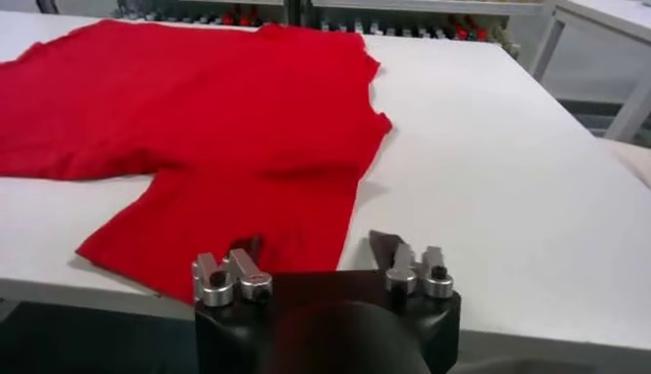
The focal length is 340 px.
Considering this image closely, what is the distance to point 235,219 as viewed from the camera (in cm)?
25.3

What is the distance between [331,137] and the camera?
34.2 centimetres

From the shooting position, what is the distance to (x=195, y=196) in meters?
0.27

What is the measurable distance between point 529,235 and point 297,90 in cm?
30.3

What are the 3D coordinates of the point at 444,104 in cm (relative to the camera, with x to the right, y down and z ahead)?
(14.7, -11.1, 43.1)

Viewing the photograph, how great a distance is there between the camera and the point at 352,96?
421mm

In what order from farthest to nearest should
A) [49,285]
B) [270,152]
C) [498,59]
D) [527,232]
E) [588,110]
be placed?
[588,110]
[498,59]
[270,152]
[527,232]
[49,285]

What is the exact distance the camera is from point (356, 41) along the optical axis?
591 mm

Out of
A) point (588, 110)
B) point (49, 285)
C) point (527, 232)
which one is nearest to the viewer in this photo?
point (49, 285)

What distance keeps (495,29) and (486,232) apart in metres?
1.59

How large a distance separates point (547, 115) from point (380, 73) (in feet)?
0.74

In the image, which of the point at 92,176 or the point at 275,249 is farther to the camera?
the point at 92,176

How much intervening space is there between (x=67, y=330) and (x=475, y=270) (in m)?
1.09

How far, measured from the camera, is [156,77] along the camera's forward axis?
44.8 cm

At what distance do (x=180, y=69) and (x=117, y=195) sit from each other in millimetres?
265

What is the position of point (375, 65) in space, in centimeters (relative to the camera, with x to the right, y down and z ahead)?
(7.1, -19.1, 51.3)

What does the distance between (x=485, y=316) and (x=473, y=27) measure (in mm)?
1554

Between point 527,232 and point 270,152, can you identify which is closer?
point 527,232

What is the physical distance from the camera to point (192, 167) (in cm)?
29.6

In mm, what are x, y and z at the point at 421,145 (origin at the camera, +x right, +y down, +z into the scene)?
(97, -47, 354)

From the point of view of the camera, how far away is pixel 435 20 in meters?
1.53

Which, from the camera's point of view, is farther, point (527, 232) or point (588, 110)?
point (588, 110)

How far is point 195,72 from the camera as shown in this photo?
0.46 m
